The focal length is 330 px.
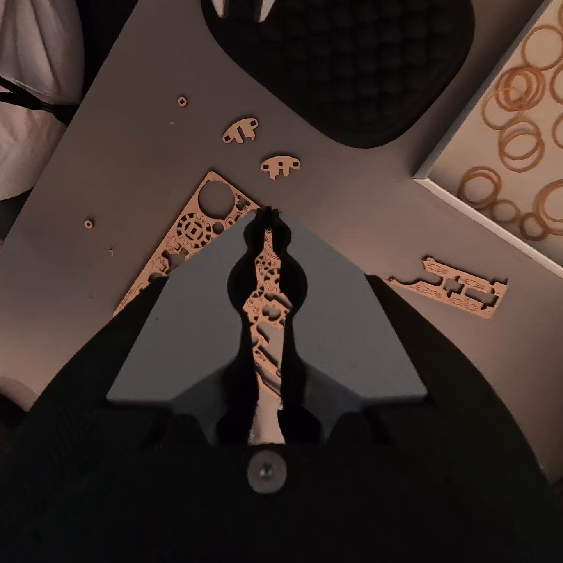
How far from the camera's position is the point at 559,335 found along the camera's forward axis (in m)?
0.275

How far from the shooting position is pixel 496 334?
0.281m

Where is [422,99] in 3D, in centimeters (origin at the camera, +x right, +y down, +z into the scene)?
(9.6, -12.7, 21.6)

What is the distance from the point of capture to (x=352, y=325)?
82mm

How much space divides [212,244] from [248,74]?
195 mm

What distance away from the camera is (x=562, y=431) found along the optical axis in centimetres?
30.1

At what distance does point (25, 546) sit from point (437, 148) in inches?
10.42

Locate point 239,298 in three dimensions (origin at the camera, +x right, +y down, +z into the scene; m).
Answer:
(-0.013, 0.004, 0.101)

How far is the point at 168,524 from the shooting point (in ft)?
0.161

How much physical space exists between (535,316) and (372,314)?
0.848ft

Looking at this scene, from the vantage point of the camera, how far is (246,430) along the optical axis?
32.3 cm

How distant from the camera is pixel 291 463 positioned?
0.181ft

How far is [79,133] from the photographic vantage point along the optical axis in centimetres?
26.2

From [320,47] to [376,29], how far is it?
39 millimetres

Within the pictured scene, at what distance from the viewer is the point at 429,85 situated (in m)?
0.212

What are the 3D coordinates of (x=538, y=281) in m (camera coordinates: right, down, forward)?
(0.198, -0.003, 0.264)
